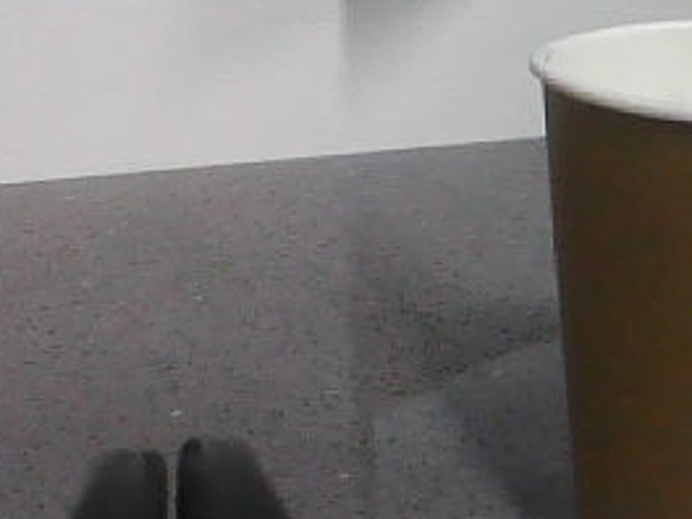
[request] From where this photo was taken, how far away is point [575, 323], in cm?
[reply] 30.2 cm
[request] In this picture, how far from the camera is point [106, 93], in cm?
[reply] 65.8 cm
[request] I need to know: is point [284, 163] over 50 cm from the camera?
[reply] Yes
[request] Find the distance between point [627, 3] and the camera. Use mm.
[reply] 700 mm
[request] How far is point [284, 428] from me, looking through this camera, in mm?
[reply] 412 mm
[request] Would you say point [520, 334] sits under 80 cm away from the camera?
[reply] Yes
